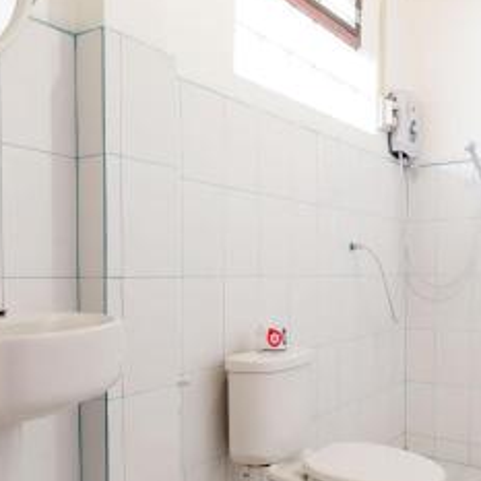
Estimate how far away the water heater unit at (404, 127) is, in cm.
274.4
